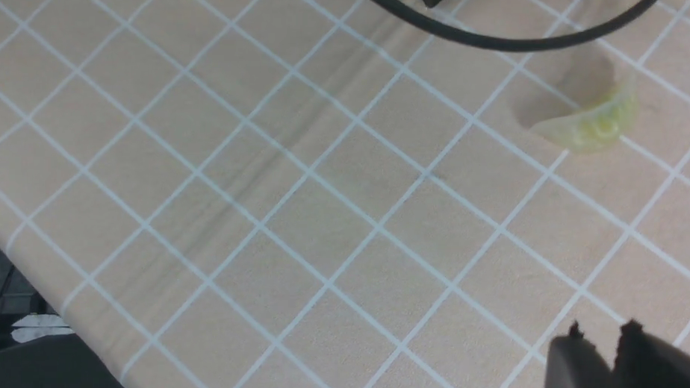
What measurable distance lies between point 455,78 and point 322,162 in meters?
0.087

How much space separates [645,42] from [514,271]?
5.89 inches

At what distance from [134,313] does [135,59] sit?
0.496 feet

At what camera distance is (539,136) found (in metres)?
0.366

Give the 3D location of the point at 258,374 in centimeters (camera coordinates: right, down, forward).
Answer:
(-4.4, 9.1, 33.6)

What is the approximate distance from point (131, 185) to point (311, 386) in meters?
0.149

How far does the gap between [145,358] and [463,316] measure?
16.3 cm

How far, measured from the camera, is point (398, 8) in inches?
15.66

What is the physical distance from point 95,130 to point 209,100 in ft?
0.220

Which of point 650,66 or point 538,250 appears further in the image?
point 650,66

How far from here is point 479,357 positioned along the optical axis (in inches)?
13.02

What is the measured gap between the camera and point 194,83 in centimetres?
39.3

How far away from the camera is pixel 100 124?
0.389 meters

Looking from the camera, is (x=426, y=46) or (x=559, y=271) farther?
(x=426, y=46)

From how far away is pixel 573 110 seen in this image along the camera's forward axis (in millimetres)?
370

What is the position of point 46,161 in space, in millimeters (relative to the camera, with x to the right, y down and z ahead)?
(-169, -18, 383)

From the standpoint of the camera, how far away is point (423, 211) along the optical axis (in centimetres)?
35.7

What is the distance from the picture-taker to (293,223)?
360mm

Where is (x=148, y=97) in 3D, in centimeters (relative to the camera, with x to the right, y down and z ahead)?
(-11.3, -5.6, 39.2)

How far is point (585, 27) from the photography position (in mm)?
385

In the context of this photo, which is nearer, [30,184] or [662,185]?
[662,185]
